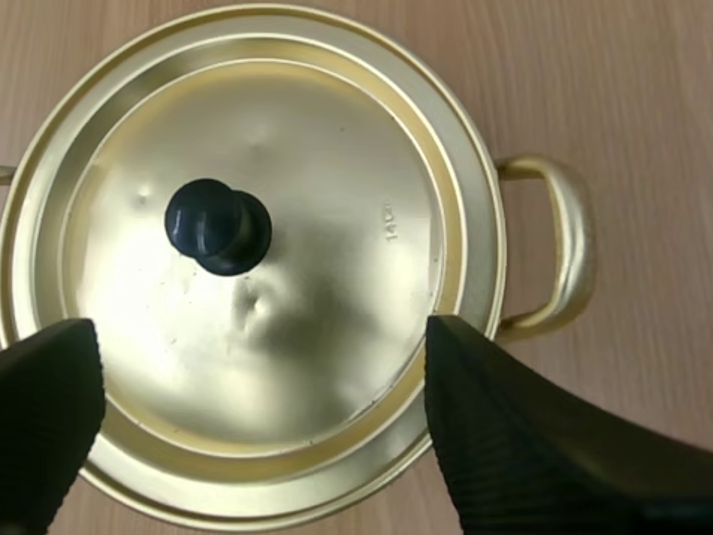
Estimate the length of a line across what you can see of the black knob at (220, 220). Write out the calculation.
Real span ~ 2.3 cm
Edges: (199, 263), (236, 191)
Span in the image = sqrt((236 - 199)**2 + (263 - 191)**2) = 81 px
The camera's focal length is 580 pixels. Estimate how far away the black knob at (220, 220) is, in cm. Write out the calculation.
Depth = focal length * real span / span in the image = 580 * 2.3 / 81 = 16.5 cm
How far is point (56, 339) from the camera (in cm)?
10.2
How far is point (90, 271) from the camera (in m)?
0.20
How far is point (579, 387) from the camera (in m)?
0.23
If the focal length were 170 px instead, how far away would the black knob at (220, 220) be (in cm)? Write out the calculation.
Depth = focal length * real span / span in the image = 170 * 2.3 / 81 = 4.8 cm
